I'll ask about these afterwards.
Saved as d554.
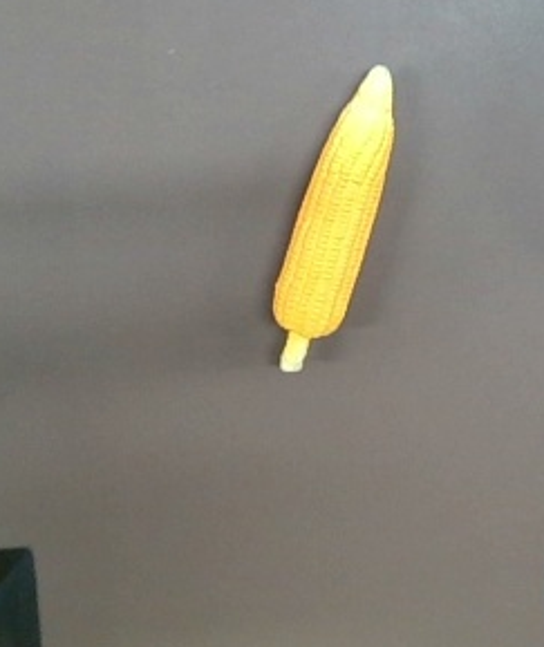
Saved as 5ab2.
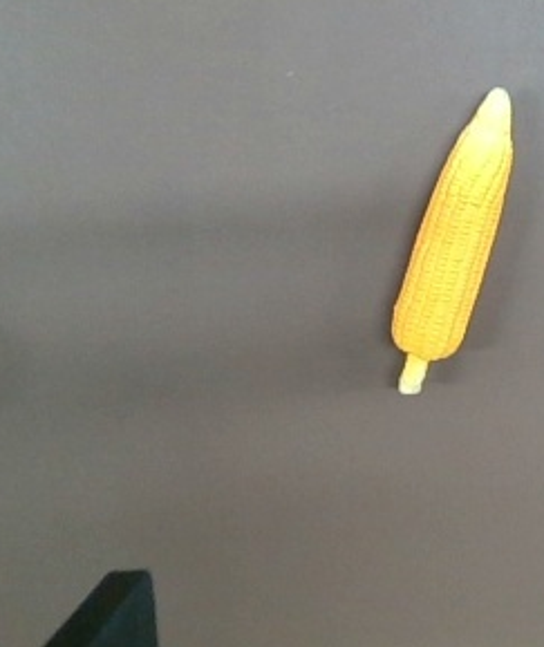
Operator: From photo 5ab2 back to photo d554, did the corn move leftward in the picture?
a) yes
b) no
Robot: a
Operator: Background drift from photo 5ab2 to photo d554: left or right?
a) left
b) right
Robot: a
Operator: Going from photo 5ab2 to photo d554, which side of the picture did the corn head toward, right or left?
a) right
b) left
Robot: b
